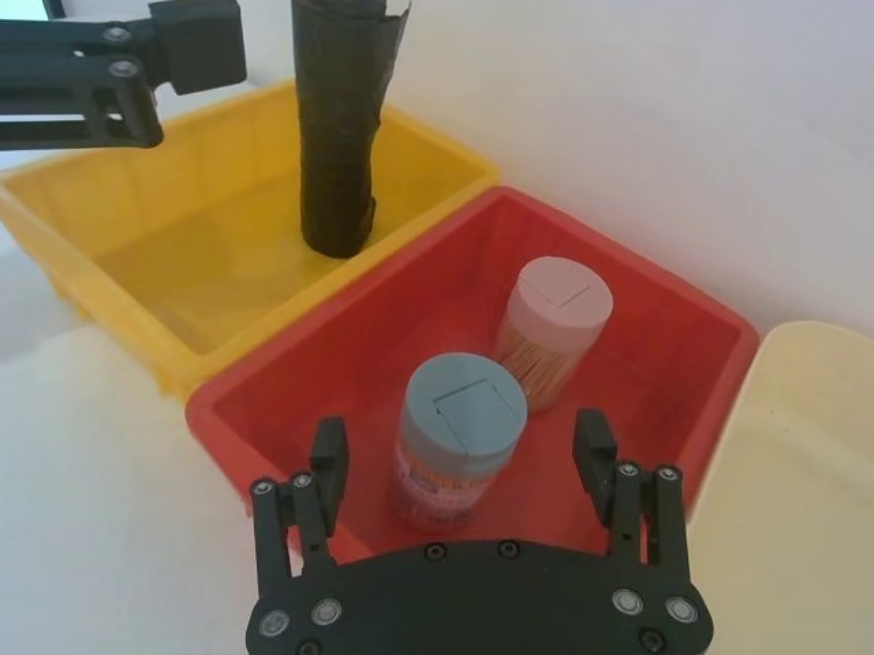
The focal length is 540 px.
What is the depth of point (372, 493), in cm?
27.0
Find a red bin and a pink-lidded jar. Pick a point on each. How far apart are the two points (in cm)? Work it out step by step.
Red bin: pixel (643, 343), depth ~ 33.1 cm
Pink-lidded jar: pixel (552, 319), depth ~ 25.5 cm
Offset in the image plane ~ 7.4 cm
Depth offset = 33.1 - 25.5 = 7.6 cm
Distance = sqrt(offset in the image plane**2 + depth offset**2) = sqrt(7.4**2 + 7.6**2) = 10.6 cm
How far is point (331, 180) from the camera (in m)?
0.334
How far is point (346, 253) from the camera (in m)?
0.378
